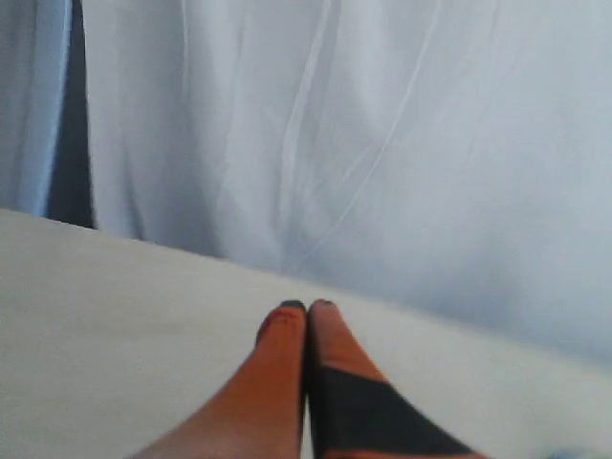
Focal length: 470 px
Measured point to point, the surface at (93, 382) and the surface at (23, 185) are 836 mm apart.
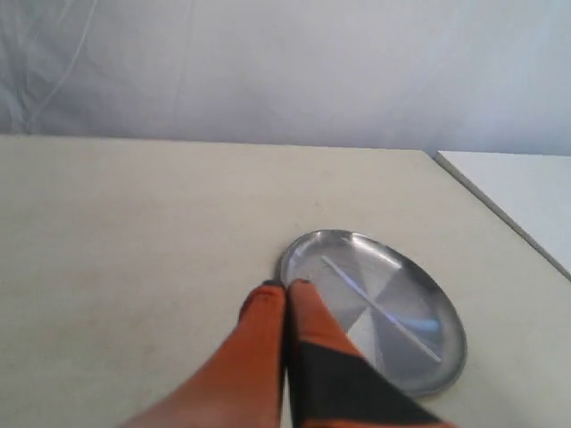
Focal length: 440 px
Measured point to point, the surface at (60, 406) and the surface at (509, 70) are 1210 mm apart.
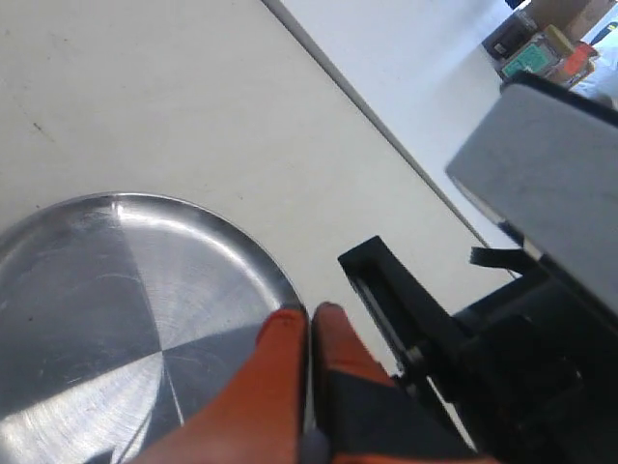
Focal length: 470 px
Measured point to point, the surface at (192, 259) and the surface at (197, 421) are 344 mm apart.
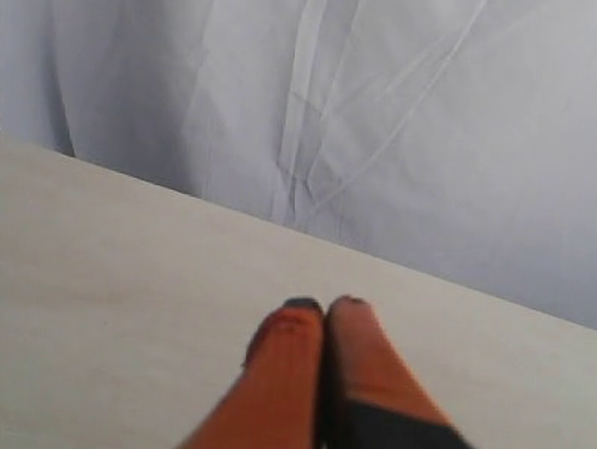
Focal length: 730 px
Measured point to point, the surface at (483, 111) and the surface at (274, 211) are 268 mm apart.
